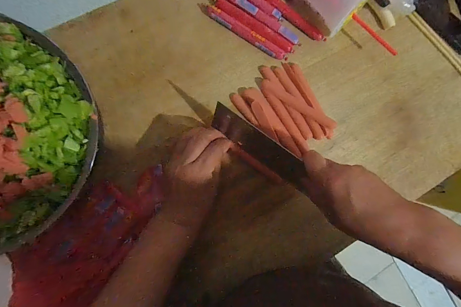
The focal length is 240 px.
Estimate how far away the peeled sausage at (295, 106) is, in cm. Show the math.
Edges: (261, 83), (335, 127)
Actual span ~ 13.3 cm
Apparent span = sqrt((335 - 261)**2 + (127 - 83)**2) = 86 px
Depth = focal length * actual span / apparent span = 240 * 13.3 / 86 = 37.1 cm
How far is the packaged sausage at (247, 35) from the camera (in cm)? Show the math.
Edges: (200, 4), (285, 59)
Actual span ~ 15.3 cm
Apparent span = sqrt((285 - 200)**2 + (59 - 4)**2) = 101 px
Depth = focal length * actual span / apparent span = 240 * 15.3 / 101 = 36.4 cm
